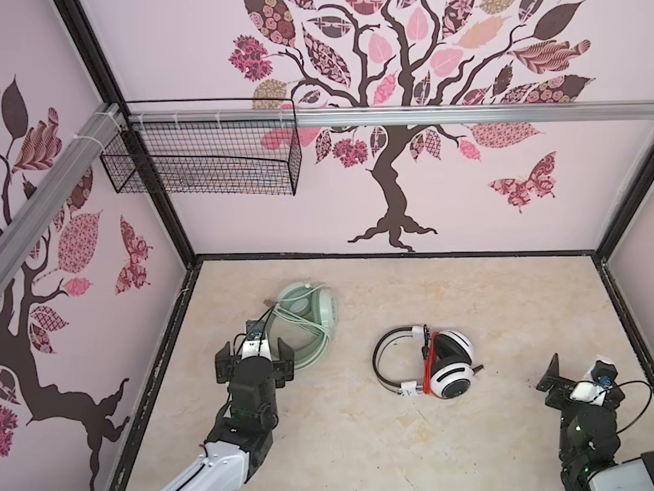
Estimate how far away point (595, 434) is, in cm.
66.1
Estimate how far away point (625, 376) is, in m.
0.997
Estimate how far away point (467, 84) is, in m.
0.913
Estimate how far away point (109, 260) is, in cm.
85.2
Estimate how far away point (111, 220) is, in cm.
87.1
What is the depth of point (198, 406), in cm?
95.1
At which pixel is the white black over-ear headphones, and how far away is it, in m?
(451, 367), 0.899 m
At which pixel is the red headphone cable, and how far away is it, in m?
(430, 348), 0.952 m
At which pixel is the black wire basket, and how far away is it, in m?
(249, 146), 0.959 m
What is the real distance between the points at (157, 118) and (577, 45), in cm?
86.5
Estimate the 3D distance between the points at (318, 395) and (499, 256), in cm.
65.5
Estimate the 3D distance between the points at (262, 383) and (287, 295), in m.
0.411
